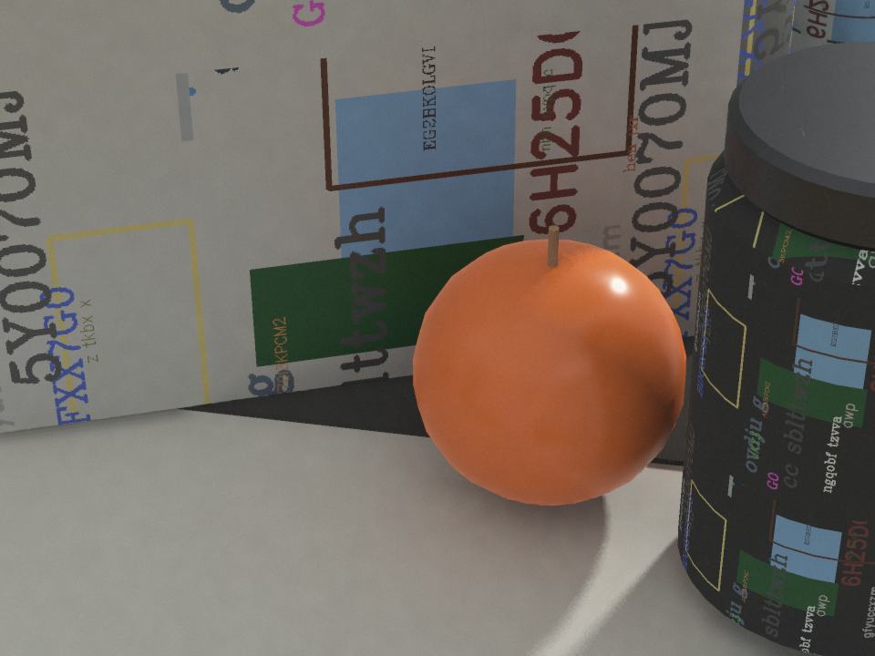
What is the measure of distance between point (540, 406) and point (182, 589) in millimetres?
97

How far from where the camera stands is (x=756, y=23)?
0.587m

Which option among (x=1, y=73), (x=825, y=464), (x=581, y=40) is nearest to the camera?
(x=825, y=464)

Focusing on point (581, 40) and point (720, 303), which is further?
point (581, 40)

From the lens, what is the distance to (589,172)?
1.632ft

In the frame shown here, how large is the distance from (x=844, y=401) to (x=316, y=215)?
16.0cm

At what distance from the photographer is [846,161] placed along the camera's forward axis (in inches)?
14.45

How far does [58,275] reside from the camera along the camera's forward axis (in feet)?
1.567

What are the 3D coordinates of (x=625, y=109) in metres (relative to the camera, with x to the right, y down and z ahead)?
(0.049, -0.057, 0.490)

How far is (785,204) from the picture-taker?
372 millimetres

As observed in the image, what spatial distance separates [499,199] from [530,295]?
59 mm

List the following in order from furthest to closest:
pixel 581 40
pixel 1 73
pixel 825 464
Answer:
pixel 581 40 > pixel 1 73 > pixel 825 464

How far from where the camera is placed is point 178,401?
507 millimetres

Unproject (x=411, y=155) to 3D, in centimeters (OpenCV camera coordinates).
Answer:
(-0.7, -4.4, 48.2)

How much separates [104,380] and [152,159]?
0.218ft

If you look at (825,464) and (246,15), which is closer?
(825,464)

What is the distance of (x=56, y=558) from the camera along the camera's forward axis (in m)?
0.461

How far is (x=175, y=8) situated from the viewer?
0.446 m

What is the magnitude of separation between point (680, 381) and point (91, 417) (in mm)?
159

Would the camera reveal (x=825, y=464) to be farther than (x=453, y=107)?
No

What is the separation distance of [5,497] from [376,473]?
9.5 centimetres

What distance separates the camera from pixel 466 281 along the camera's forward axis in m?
0.455

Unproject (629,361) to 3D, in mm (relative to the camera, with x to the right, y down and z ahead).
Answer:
(45, 8, 440)
